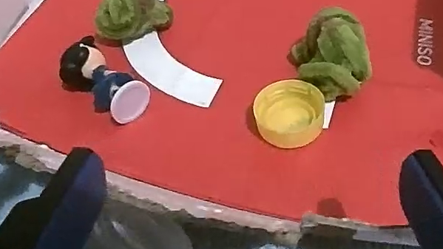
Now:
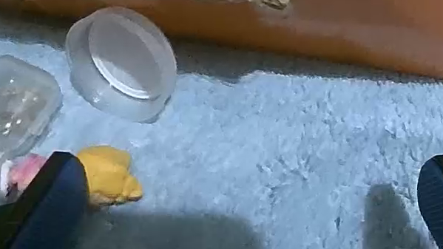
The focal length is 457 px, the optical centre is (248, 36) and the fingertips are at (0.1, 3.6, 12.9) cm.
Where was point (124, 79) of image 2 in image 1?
[142, 242]
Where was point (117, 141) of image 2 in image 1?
out of view
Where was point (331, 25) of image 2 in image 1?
[339, 234]
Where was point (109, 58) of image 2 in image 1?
[126, 223]
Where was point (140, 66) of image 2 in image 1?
[157, 236]
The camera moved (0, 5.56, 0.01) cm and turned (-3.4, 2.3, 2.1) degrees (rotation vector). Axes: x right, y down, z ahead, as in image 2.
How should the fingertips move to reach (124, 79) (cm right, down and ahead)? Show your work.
Match in image 1: (142, 242)
Lens distortion: too large to triangulate
Estimated depth ≈ 16.1 cm
Right of the camera ≈ -4.5 cm
Down from the camera ≈ 1.6 cm
Offset = (right, down, depth) - fingertips = (-4.5, 1.6, 16.1) - (0.1, 3.6, 12.9) = (-4.6, -2.0, 3.2) cm
Between the fingers? no
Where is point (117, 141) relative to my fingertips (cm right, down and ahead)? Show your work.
Match in image 1: out of view, so can't triangulate
Estimated depth ≈ 14.7 cm
Right of the camera ≈ -4.4 cm
Down from the camera ≈ 3.6 cm
Offset = (right, down, depth) - fingertips = (-4.4, 3.6, 14.7) - (0.1, 3.6, 12.9) = (-4.5, 0.0, 1.8) cm
Between the fingers? no
